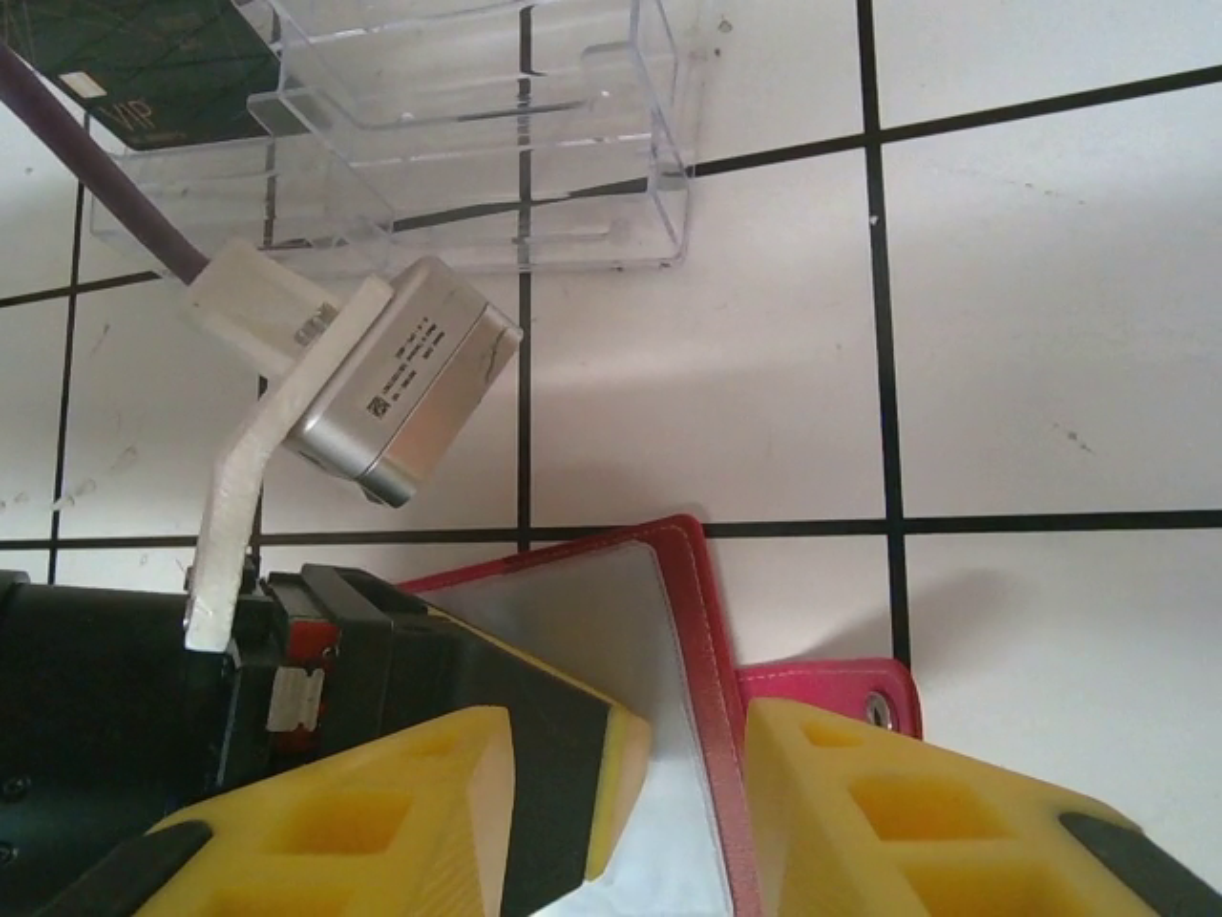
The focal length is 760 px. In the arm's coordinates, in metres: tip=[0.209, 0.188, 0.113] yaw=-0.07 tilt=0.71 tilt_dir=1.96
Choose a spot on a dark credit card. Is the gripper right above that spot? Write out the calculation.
Dark credit card: at (115, 67)
Where the gripper would land: (773, 665)
Offset right in the image ≈ -0.173 m
Offset up in the image ≈ 0.174 m
Image right, in the arm's axes = (cos(yaw), sin(yaw)) = (cos(-0.07), sin(-0.07)) = (0.998, -0.070)
Image up, in the arm's axes = (-sin(yaw), cos(yaw)) = (0.070, 0.998)
Move = offset right × image right + offset up × image up = -0.173 × (0.998, -0.070) + 0.174 × (0.070, 0.998) = (-0.160, 0.186) m
New position = tip + move = (0.209, 0.188) + (-0.160, 0.186) = (0.049, 0.374) m
Distance to move = √((-0.160)² + 0.186²) = 0.245 m
Lined up (within 0.02 m)? 0.245 ≥ 0.02, so no
